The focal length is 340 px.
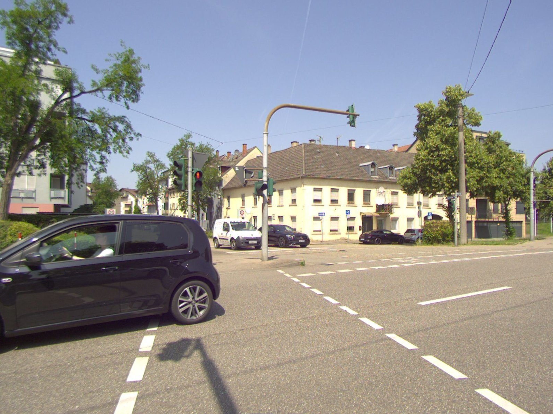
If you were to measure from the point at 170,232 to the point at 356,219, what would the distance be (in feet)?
112

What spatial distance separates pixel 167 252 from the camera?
450 cm

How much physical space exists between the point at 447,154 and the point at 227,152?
42.4 meters

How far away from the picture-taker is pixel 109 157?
2295 cm

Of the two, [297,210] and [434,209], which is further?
[434,209]

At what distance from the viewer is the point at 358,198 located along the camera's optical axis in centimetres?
3745

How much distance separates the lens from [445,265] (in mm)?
10963

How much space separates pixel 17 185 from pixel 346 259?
41.8 meters

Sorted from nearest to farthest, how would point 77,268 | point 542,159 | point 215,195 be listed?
point 77,268, point 542,159, point 215,195

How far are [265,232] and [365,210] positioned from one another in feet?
89.1

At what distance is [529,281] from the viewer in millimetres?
8147

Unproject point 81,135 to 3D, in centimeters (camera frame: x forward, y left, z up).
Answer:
(2148, 1264, 447)

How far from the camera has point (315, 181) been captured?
1382 inches

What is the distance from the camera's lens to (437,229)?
26471 millimetres

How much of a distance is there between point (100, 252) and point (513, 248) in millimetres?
19569

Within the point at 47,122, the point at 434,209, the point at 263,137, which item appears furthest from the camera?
the point at 434,209

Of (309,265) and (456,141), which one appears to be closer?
(309,265)

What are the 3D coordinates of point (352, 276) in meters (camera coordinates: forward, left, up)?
(8.70, -1.91, -1.70)

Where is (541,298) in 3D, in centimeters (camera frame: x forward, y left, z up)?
(647, -485, -163)

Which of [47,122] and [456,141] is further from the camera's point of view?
[456,141]

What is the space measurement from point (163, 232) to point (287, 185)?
105ft

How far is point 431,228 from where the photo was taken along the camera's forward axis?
27.0m

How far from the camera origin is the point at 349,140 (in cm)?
4438
